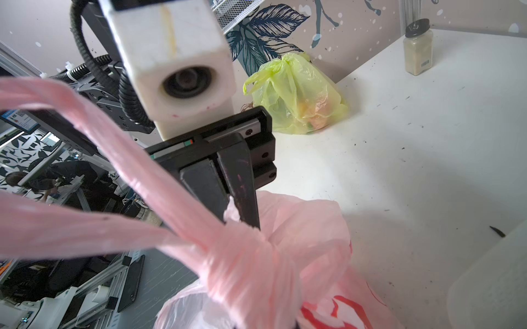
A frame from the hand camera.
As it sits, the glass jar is 10.3 centimetres tall.
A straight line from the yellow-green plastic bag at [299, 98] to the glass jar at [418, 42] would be 28.1 centimetres long.
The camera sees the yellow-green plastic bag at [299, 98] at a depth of 50.3 centimetres.
